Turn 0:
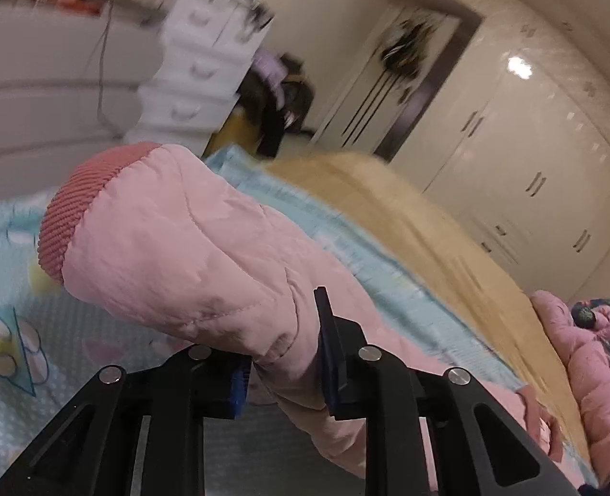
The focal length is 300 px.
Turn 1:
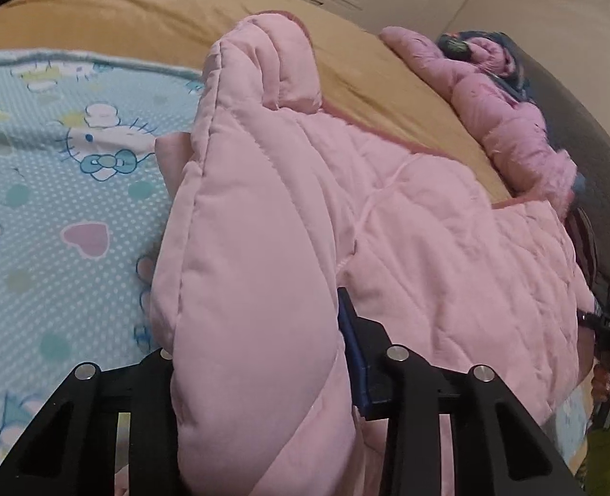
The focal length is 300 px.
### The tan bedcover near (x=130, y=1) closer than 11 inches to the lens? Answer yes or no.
No.

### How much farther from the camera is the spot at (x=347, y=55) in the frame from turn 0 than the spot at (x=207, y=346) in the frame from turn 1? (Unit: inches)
98.2

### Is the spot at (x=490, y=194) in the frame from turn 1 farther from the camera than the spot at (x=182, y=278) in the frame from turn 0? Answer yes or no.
Yes.

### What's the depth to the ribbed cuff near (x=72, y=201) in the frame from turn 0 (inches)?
2.5

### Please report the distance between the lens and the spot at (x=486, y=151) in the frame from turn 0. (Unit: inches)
82.3

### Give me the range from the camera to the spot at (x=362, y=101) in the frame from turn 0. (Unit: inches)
109.9

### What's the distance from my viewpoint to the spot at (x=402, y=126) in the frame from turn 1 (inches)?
21.4

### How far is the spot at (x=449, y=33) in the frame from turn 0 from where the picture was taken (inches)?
78.1

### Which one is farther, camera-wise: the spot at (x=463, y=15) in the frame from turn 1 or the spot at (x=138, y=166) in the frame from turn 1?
spot at (x=463, y=15) in the frame from turn 1

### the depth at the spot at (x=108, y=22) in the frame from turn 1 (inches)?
11.5

